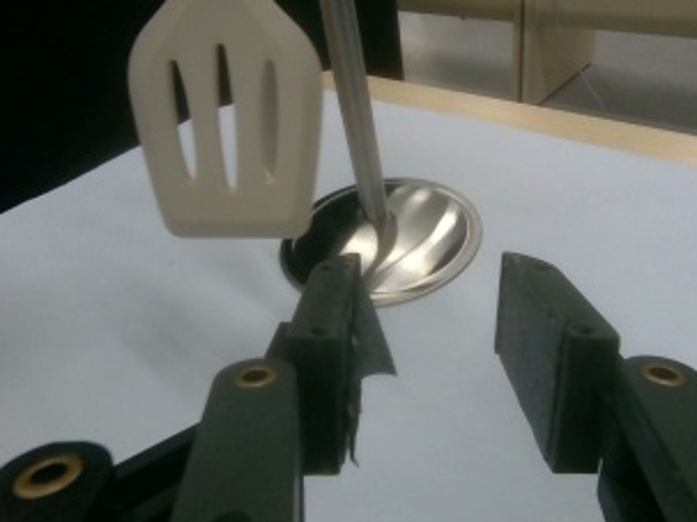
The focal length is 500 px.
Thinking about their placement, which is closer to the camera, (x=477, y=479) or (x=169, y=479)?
(x=169, y=479)

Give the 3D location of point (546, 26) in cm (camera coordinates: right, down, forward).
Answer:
(66.2, -78.4, 161.3)

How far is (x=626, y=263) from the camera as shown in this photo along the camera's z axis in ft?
0.99

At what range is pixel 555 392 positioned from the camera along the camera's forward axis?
0.07 m

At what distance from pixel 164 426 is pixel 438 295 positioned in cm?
17.1

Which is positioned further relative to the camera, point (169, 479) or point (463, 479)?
point (463, 479)

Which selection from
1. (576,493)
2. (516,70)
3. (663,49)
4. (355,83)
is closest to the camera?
(576,493)

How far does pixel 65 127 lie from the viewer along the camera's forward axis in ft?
2.30

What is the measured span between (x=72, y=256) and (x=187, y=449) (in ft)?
1.27

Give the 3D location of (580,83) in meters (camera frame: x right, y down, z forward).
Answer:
(0.963, -0.734, 1.992)

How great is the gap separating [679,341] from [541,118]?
0.32m

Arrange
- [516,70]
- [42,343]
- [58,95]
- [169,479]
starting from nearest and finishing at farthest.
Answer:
[169,479]
[42,343]
[58,95]
[516,70]

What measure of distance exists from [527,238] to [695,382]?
283mm

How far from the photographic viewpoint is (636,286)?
286 millimetres

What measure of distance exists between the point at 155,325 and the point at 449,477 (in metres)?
0.21

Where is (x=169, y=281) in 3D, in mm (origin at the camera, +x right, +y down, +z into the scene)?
(-125, 15, 362)

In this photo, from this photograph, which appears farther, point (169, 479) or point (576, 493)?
point (576, 493)

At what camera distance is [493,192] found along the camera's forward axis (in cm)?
38.0

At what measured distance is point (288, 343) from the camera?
0.257 ft

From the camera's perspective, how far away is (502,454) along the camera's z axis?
8.90 inches

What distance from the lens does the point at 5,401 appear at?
305 millimetres

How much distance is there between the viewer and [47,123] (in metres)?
0.69

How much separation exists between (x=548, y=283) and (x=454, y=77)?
2.21m
